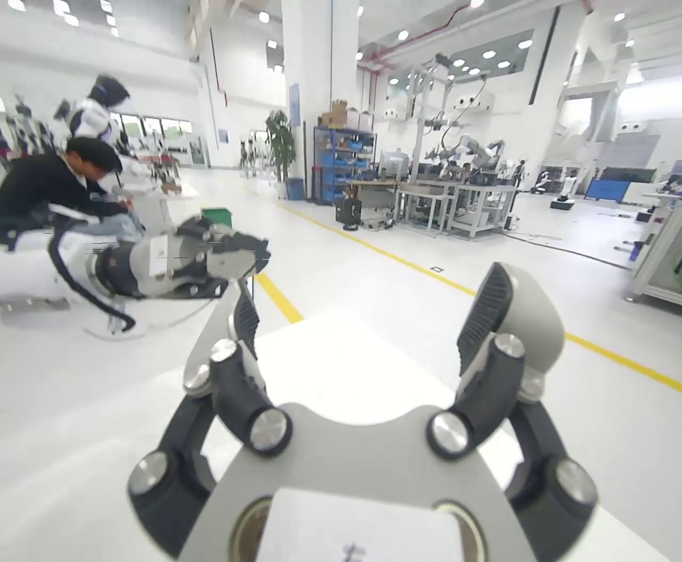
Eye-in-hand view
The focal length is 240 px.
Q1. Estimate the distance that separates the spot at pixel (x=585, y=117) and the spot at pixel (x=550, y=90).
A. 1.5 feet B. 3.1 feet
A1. B

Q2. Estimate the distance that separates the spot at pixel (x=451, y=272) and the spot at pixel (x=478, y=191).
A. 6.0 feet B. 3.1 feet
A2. A

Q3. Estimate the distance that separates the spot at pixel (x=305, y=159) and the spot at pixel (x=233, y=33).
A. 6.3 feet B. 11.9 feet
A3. B

